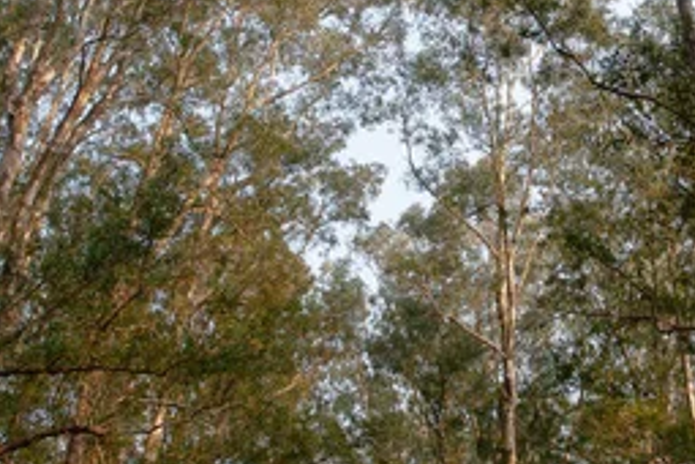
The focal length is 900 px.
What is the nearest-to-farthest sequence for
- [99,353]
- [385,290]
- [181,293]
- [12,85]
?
[99,353] → [12,85] → [181,293] → [385,290]

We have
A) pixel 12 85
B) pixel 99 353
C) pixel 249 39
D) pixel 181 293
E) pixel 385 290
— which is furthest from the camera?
pixel 385 290

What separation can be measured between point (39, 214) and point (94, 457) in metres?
2.71

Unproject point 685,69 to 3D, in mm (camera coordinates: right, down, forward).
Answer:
(3312, -1587, 8457)

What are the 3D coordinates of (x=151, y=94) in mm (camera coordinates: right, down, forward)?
(-2726, -1967, 13291)

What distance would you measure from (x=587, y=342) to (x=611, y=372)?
72cm

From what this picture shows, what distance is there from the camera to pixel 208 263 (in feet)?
39.4

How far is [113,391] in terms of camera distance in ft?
32.9

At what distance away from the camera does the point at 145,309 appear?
10281 millimetres

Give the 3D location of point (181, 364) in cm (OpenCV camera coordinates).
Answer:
(-140, 114, 817)

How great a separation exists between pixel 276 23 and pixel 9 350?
814 cm

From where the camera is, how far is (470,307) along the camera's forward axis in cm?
1692

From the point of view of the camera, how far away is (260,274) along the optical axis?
12632mm

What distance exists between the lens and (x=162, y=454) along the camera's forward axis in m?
11.1

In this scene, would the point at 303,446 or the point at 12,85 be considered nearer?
the point at 12,85

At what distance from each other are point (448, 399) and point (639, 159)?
586cm

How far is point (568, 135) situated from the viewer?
15204mm

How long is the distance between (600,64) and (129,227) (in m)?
4.86

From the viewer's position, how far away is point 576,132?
15076 millimetres

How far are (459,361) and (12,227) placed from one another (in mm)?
8352

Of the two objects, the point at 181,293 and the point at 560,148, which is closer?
the point at 181,293

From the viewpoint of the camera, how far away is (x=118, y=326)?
8935 mm

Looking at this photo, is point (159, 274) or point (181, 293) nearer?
point (159, 274)
